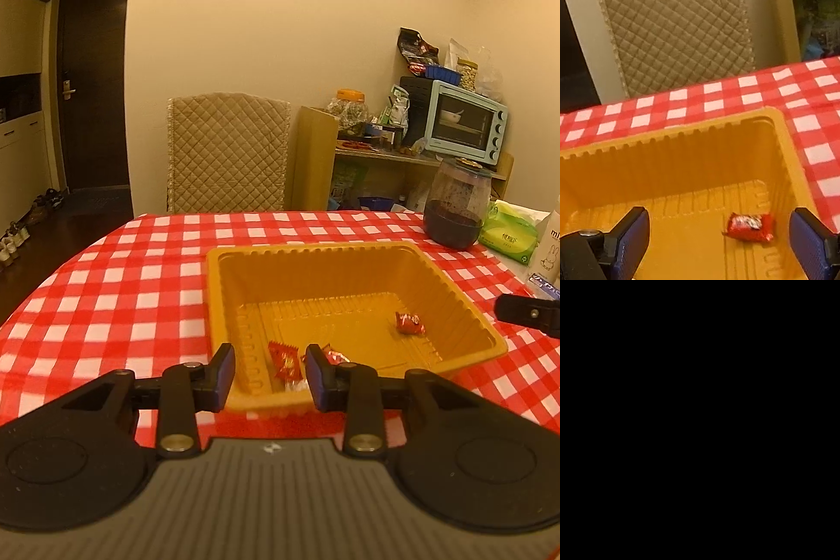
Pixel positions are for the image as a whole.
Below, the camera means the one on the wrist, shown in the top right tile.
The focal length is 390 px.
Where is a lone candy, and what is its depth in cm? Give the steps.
Location: (750, 227)
Edge pixels: (725, 228), (773, 228)
Size in pixels = 773 - 725 = 48 px
Physical size: about 4.0 cm
Depth = focal length * physical size / size in pixels = 390 * 4.0 / 48 = 32.5 cm
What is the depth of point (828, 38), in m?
1.297
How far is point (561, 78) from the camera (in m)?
3.148
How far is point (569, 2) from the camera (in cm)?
131.3
